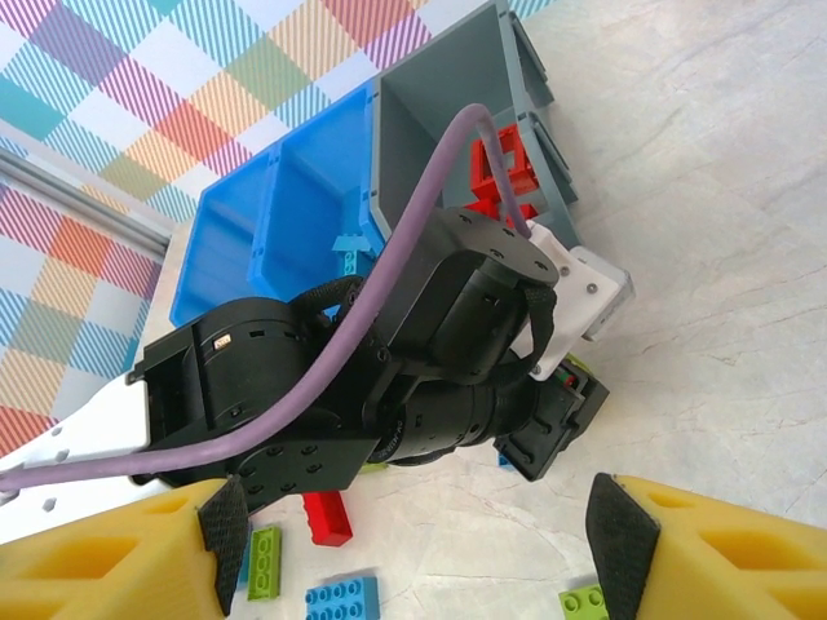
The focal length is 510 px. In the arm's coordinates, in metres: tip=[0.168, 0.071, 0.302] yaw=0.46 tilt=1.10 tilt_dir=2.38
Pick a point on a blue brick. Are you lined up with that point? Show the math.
Blue brick: pixel (352, 599)
Going straight down, the gripper lands at: (686, 577)
Gap right in the picture ≈ -0.249 m
Gap up in the picture ≈ -0.009 m
Picture right, in the arm's axes = (cos(yaw), sin(yaw)) = (cos(0.46), sin(0.46)) = (0.896, 0.444)
Picture up, in the arm's axes = (-sin(yaw), cos(yaw)) = (-0.444, 0.896)
Move = gap right · picture right + gap up · picture up = -0.249 · (0.896, 0.444) + (-0.009) · (-0.444, 0.896) = (-0.219, -0.119) m
New position = tip + move = (0.168, 0.071) + (-0.219, -0.119) = (-0.051, -0.048) m
Length of the move = √((-0.219)² + (-0.119)²) = 0.249 m
Lined up (within 0.02 m)? 0.249 ≥ 0.02, so no
